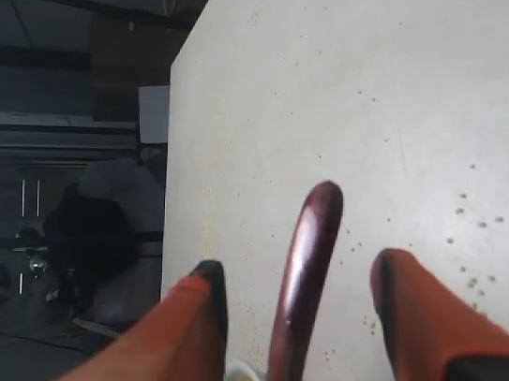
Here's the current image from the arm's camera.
image from the wrist: is it up or down to get on the handle seen at x=313, y=223 -> up
How far is the handle seen at x=313, y=223 from where the picture was taken? -> approximately 116 mm
